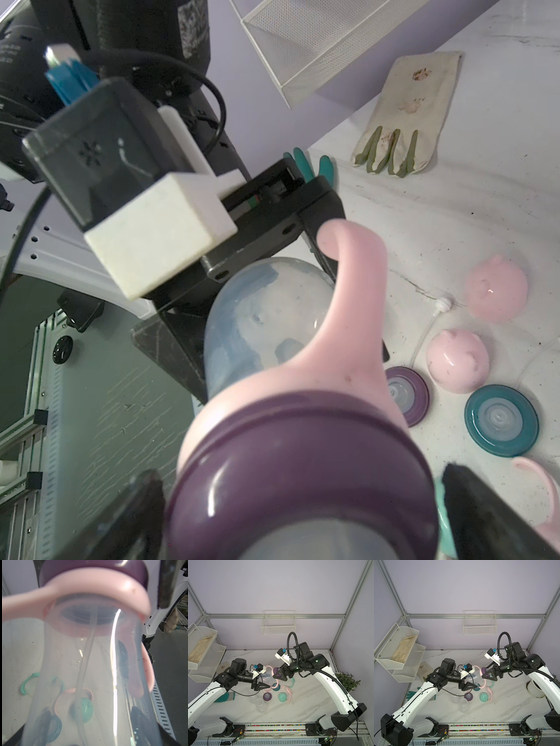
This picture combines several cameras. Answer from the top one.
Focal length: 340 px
how big is the cream glove near (412, 114) lengthwise
In mm, please. Leave out the unit.
236
Which is closest to the camera between the teal collar near (501, 420) and the cream glove near (412, 114)?
teal collar
What's the distance between the teal collar near (501, 420) and the cream glove near (412, 114)? In mm, please. Leave out the unit.
474
